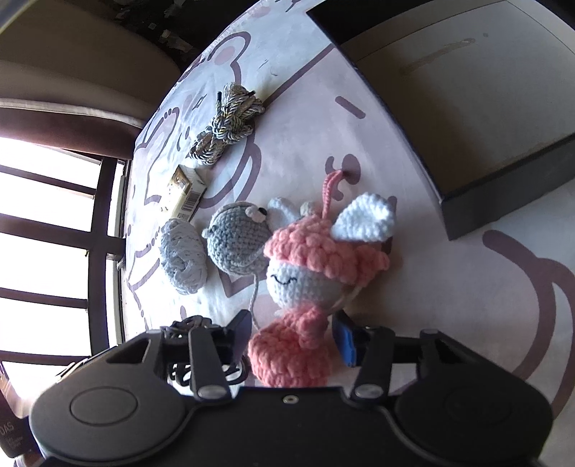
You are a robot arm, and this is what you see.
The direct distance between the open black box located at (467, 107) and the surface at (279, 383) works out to 20 centimeters.
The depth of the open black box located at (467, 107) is 13 centimeters.
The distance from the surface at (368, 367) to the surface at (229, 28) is 52 centimeters.
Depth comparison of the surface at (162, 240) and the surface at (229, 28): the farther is the surface at (229, 28).
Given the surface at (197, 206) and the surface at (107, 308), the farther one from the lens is the surface at (107, 308).
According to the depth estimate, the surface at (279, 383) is 12 centimeters from the camera.
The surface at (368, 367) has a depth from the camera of 7 centimeters.
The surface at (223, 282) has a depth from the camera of 24 centimeters.
